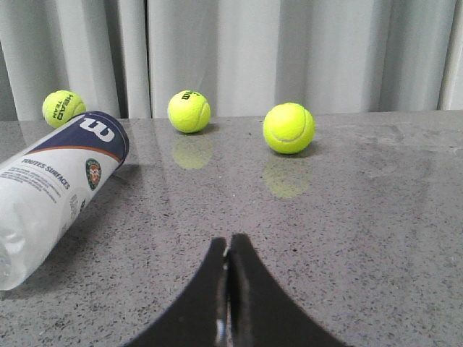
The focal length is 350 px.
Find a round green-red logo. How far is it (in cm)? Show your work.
Position in the image: (92, 165)
Edges: (93, 159), (93, 189)
Span in pixels = 189 − 159 = 30 px
True span ≈ 3.0 cm
Depth = focal length × true span / span in pixels = 350 × 3.0 / 30 = 35.0 cm
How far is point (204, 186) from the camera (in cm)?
39.2
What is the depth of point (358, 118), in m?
0.617
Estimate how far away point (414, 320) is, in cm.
20.7
